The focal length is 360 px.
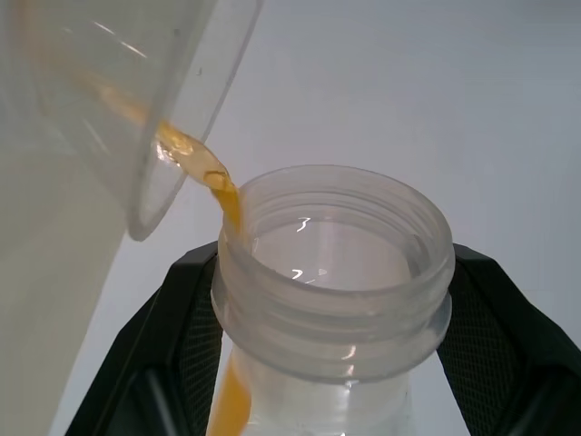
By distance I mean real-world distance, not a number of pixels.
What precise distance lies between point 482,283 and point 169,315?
6.1cm

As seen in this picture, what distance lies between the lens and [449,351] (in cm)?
7.8

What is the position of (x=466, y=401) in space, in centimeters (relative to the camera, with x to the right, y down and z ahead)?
(3.7, 3.9, 7.3)

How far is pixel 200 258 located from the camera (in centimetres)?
8.0

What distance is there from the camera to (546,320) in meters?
0.066

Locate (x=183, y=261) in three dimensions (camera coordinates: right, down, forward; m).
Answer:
(-0.023, 0.010, 0.080)

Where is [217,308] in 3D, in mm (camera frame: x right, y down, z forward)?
(-14, 19, 74)

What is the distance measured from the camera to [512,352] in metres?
0.061

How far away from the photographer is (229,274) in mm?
74

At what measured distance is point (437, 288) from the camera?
7.5 cm

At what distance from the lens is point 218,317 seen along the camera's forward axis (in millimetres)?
75

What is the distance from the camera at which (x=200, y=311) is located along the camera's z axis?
6.8 centimetres

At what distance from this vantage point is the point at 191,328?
0.064 meters

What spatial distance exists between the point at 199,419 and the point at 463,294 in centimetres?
5.9

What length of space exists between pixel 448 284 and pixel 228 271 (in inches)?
1.85

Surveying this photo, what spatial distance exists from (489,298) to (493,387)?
1.6cm
